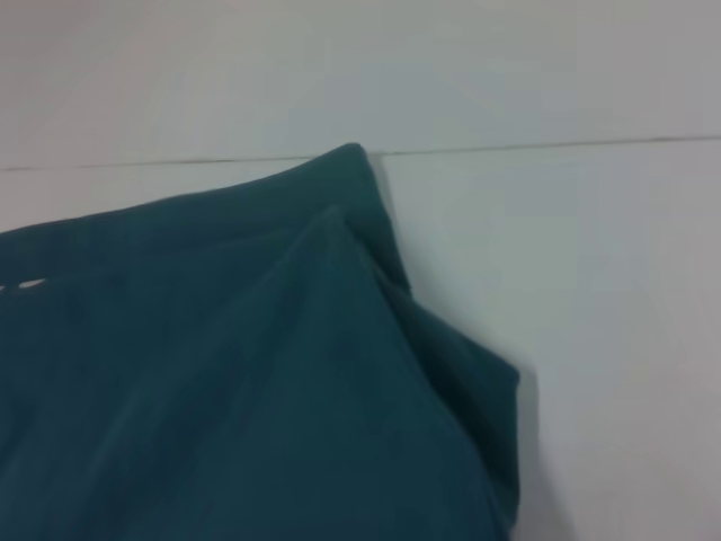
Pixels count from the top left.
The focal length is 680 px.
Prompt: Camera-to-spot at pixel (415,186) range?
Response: 35.7 cm

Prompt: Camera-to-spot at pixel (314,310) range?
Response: 30.0 cm

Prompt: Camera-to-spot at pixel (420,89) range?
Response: 40.1 cm

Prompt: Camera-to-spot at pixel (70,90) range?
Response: 44.2 cm

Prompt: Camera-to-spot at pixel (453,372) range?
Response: 28.5 cm

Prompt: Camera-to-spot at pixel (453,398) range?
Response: 28.1 cm

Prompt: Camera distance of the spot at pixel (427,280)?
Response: 32.1 cm

